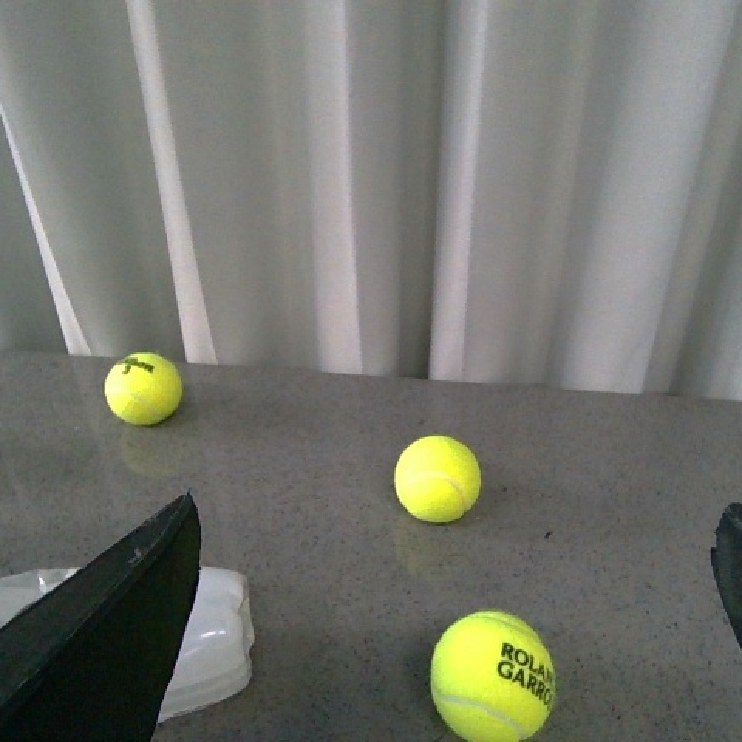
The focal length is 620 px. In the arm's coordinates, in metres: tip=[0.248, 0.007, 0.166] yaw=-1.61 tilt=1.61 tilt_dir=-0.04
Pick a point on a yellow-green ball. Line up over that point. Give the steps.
Yellow-green ball: pixel (438, 475)
Where the gripper would land: below the picture
Offset right in the picture: about 0.019 m
Offset up in the picture: about 0.290 m
Picture right, in the arm's axes = (cos(yaw), sin(yaw)) = (cos(-1.61), sin(-1.61)) = (-0.039, -0.999)
Picture up, in the arm's axes = (-sin(yaw), cos(yaw)) = (0.999, -0.039)
Move = offset right * picture right + offset up * picture up = 0.019 * (-0.039, -0.999) + 0.290 * (0.999, -0.039) = (0.289, -0.030) m
Target = tip + move = (0.248, 0.007) + (0.289, -0.030) = (0.537, -0.023) m
Distance to move = sqrt(0.289^2 + (-0.030)^2) = 0.291 m
Already lined up (within 0.02 m)? 0.291 >= 0.02, so no
